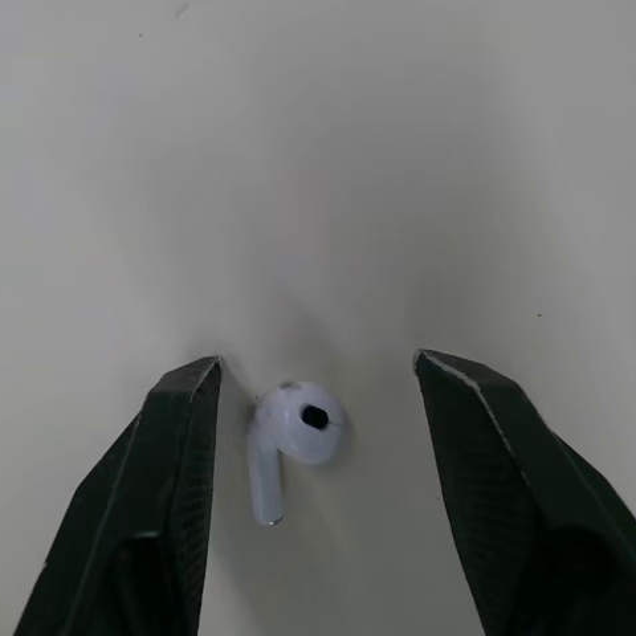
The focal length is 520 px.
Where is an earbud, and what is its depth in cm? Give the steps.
Location: (298, 420)
Opposite edges: (250, 484), (326, 391)
Size in the image = √((326 − 250)² + (484 − 391)²) = 120 px
Actual size ≈ 2.3 cm
Depth = focal length × actual size ÷ size in the image = 520 × 2.3 ÷ 120 = 10.0 cm
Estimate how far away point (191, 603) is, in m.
0.070
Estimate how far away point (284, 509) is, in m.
0.103
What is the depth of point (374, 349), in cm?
10.4
